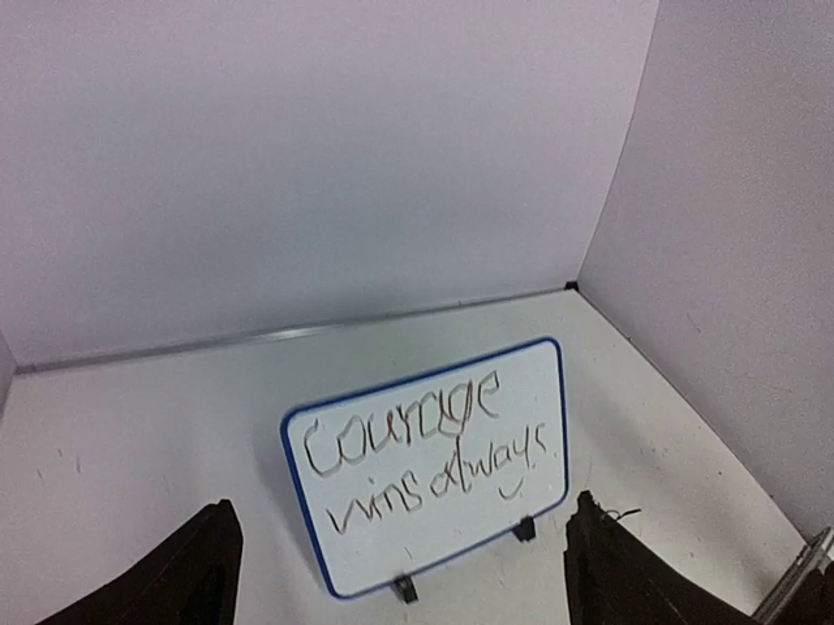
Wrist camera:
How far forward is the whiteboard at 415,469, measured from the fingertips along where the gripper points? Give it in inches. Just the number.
9.0

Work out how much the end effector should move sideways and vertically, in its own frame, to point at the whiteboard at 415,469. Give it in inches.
right: 0.3 / down: 8.7

